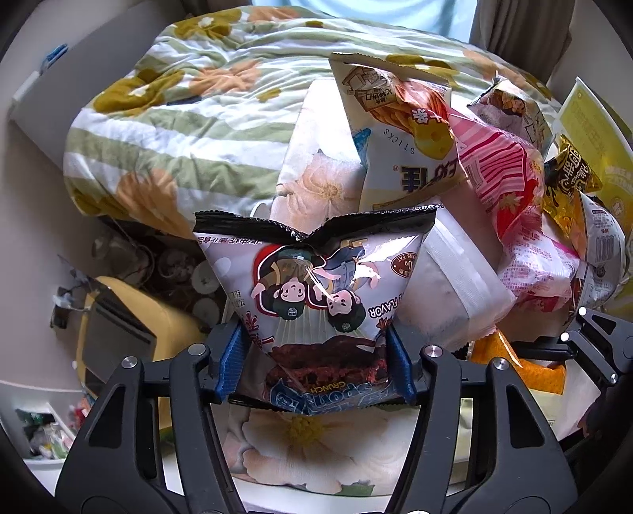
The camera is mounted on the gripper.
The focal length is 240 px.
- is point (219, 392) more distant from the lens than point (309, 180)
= Nope
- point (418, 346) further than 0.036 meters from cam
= Yep
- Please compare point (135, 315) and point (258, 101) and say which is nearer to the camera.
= point (135, 315)
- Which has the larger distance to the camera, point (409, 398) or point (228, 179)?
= point (228, 179)
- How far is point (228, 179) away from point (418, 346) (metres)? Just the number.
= 0.484
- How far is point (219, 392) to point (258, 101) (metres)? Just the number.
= 0.667
